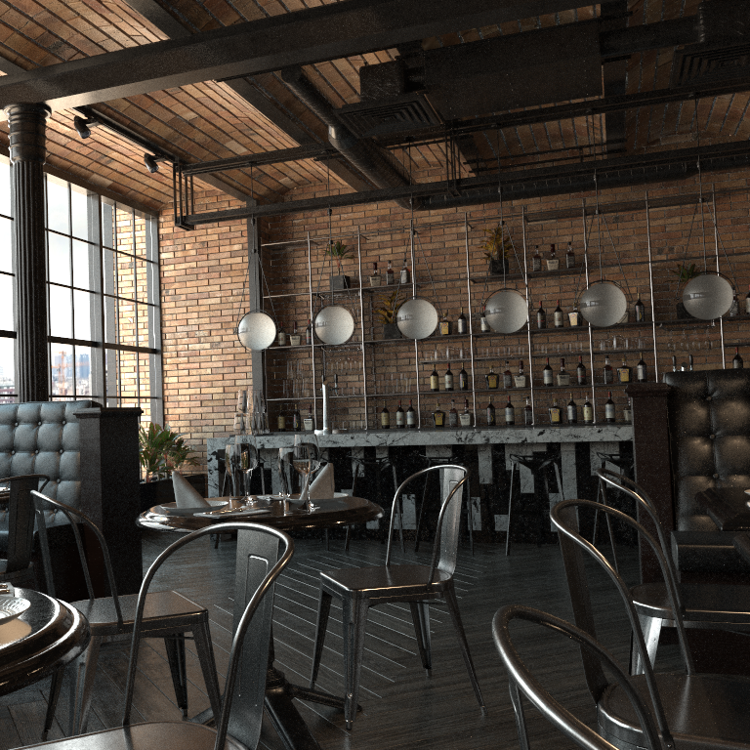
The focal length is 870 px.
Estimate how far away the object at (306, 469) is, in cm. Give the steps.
Opposite edges: (295, 435), (311, 510)
Actual size: about 25.5 cm
Size in the image = sqrt((311 - 295)^2 + (510 - 435)^2) = 77 px
Depth = focal length * actual size / size in the image = 870 * 25.5 / 77 = 288.1 cm
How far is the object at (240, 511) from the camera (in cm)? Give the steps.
Opposite edges: (193, 514), (274, 503)
Actual size: about 26.3 cm
Size in the image = sqrt((274 - 193)^2 + (514 - 503)^2) = 82 px
Depth = focal length * actual size / size in the image = 870 * 26.3 / 82 = 279.0 cm
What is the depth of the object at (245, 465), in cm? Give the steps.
Opposite edges: (250, 442), (247, 503)
Actual size: about 22.4 cm
Size in the image = sqrt((250 - 247)^2 + (503 - 442)^2) = 61 px
Depth = focal length * actual size / size in the image = 870 * 22.4 / 61 = 319.5 cm
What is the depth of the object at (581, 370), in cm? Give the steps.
Opposite edges: (580, 356), (582, 385)
Actual size: about 28.9 cm
Size in the image = sqrt((582 - 580)^2 + (385 - 356)^2) = 29 px
Depth = focal length * actual size / size in the image = 870 * 28.9 / 29 = 867.0 cm
